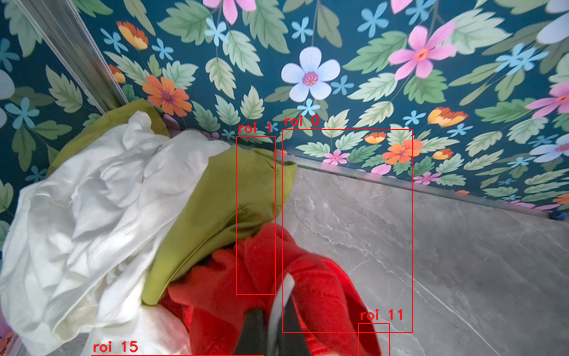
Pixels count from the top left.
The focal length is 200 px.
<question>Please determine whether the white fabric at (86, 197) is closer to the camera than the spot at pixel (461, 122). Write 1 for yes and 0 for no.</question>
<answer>1</answer>
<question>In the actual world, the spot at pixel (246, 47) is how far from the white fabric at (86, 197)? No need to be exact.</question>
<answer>28 cm</answer>
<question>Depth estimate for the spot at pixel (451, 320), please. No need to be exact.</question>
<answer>38 cm</answer>
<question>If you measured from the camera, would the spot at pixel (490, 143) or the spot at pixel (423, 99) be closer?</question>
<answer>the spot at pixel (423, 99)</answer>
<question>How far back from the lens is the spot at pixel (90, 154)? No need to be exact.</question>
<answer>30 cm</answer>
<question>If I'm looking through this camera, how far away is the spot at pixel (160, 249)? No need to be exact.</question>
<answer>22 cm</answer>
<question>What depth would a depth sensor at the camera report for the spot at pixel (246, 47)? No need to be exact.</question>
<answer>28 cm</answer>
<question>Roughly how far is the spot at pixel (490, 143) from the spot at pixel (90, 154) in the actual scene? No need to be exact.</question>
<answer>70 cm</answer>
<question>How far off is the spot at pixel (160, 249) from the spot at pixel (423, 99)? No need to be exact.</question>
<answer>43 cm</answer>
